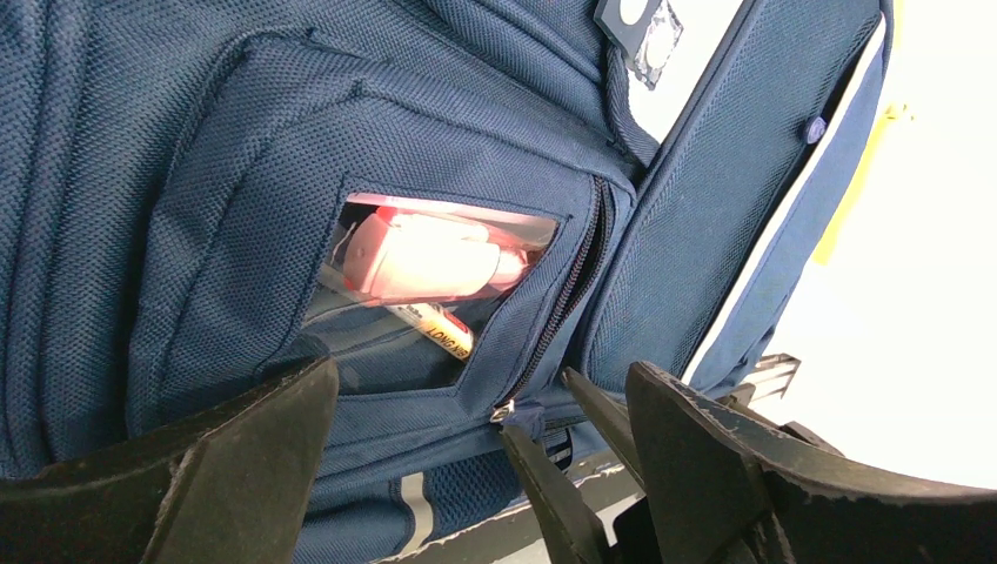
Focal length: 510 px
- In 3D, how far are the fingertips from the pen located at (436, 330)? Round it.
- 3 cm
